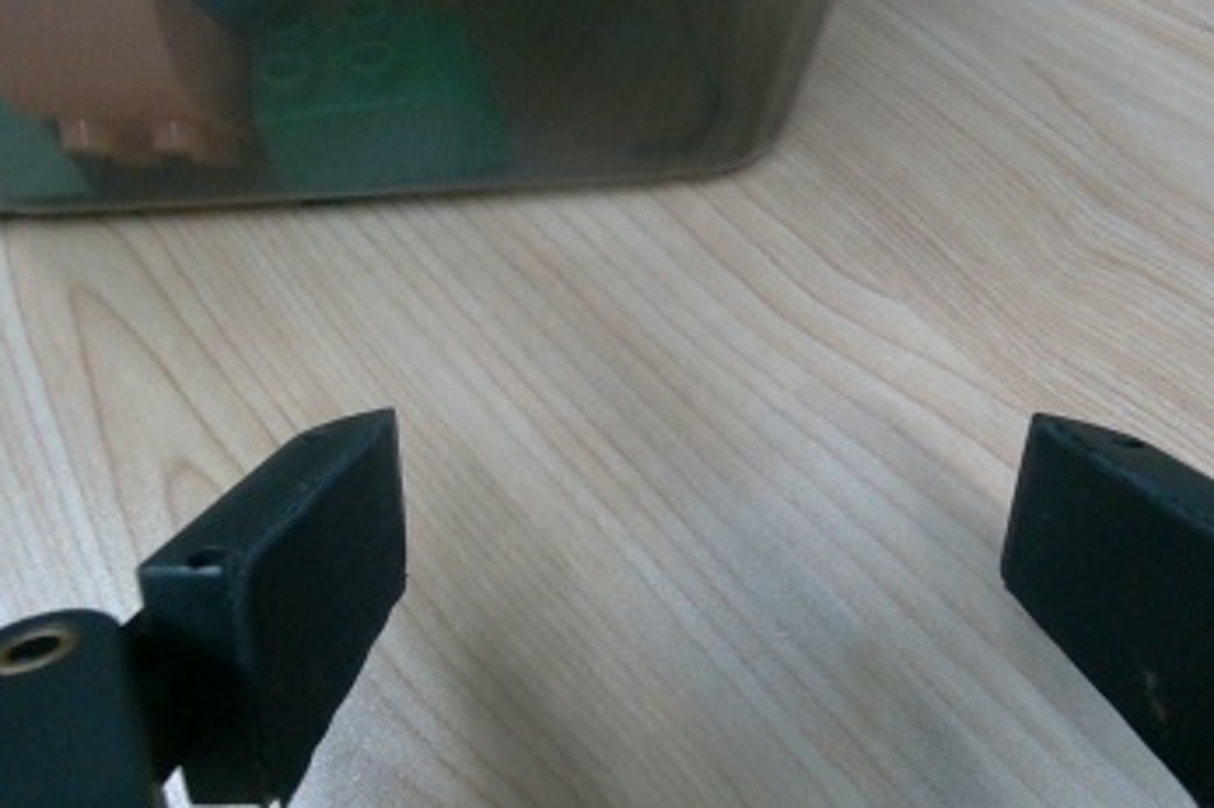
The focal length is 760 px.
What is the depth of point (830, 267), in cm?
16.1
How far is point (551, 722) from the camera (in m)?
0.111
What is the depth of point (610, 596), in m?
0.121
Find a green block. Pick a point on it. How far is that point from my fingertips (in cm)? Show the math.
Where the fingertips would meet: pixel (688, 462), depth ≈ 11.2 cm
Green block: pixel (376, 113), depth ≈ 14.4 cm
Forward = object depth − fingertip depth = 14.4 − 11.2 = 3.2 cm
Right of the fingertips ≈ -5.7 cm
Down from the fingertips ≈ -6.4 cm
Distance = √(forward² + right² + down²) = √(3.2² + (-5.7)² + (-6.4)²) = 9.1 cm
